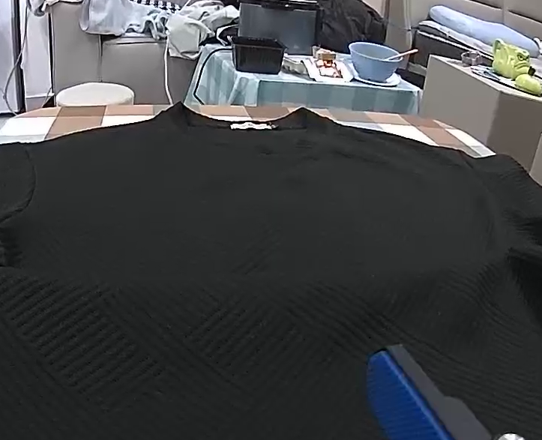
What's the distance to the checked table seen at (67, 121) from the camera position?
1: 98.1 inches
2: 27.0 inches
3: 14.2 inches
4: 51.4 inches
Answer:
2
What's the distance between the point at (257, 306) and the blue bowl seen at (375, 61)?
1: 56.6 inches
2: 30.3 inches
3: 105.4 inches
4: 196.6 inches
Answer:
1
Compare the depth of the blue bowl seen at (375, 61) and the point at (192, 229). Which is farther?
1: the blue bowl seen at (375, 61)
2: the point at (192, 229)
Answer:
1
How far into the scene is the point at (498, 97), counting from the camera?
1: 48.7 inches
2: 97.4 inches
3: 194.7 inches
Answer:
1
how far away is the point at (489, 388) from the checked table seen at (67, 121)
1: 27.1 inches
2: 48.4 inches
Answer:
1
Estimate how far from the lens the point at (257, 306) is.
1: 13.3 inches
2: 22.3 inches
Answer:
1
